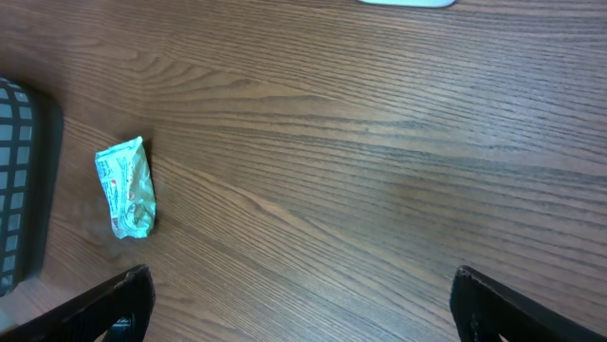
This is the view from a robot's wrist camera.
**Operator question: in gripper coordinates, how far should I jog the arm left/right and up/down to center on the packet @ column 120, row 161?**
23 centimeters left / 8 centimeters down.

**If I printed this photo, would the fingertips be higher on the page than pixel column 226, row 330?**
Yes.

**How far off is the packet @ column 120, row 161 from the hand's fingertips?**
About 38 centimeters.

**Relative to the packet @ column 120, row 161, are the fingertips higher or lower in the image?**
Lower.

